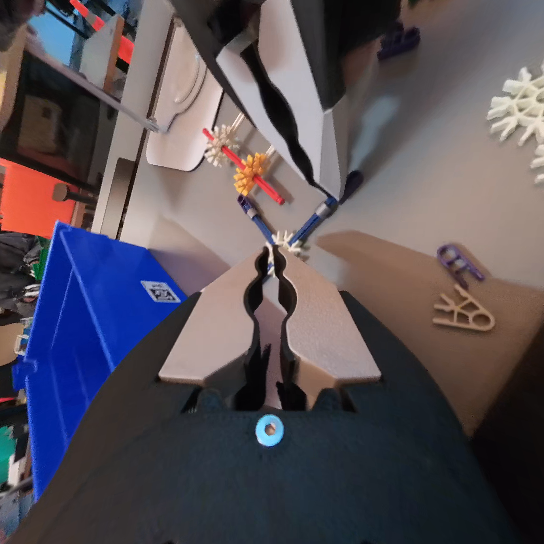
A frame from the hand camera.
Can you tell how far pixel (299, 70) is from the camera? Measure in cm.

~9.4 centimeters

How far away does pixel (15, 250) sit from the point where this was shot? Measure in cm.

~164.5 centimeters

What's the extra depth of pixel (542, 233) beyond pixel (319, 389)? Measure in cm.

~3.8 centimeters

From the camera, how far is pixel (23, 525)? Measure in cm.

~4.1 centimeters

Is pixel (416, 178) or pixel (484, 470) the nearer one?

pixel (484, 470)

